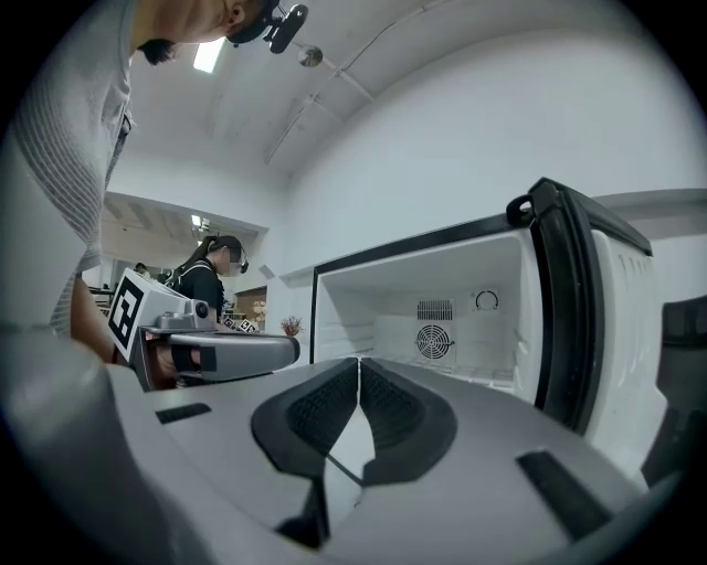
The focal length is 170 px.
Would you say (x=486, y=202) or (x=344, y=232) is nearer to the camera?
(x=486, y=202)

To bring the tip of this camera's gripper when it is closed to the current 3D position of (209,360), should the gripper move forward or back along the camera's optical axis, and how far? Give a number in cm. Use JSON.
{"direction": "back", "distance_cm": 2.2}

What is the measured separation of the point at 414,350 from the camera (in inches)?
15.84

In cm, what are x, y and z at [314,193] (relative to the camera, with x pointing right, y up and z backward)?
(-46.1, 92.8, -166.7)

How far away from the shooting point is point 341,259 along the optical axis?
332 mm

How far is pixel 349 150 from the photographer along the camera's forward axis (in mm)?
1329

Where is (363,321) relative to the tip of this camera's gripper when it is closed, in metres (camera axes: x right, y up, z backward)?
(0.027, -0.068, -0.358)

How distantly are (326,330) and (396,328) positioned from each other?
7.79 inches

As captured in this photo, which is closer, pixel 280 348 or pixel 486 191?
pixel 280 348

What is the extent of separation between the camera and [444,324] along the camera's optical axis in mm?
358

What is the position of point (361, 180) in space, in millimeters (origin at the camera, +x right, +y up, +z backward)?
(37, 739, -1143)

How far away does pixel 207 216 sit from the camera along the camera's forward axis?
1759mm

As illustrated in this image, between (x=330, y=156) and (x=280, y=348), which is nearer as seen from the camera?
(x=280, y=348)

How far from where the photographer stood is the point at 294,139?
70.74 inches

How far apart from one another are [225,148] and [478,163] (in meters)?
3.128

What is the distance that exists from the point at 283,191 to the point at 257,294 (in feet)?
6.647

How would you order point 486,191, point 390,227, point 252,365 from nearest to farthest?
point 252,365
point 486,191
point 390,227

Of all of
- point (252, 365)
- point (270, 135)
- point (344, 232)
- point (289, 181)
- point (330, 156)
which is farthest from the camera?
point (289, 181)

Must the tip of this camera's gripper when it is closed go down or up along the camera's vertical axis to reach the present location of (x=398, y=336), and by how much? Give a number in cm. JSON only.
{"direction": "down", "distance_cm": 10.6}

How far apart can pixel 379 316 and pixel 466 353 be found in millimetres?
262

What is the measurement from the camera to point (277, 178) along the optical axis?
2.338 metres

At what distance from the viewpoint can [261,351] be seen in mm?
102

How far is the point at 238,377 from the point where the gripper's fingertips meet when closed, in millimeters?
80

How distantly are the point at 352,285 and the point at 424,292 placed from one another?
18.4cm

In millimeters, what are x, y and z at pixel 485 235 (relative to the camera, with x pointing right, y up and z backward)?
(141, 48, -154)

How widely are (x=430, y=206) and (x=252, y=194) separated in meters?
2.445

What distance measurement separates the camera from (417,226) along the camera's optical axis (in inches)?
31.39
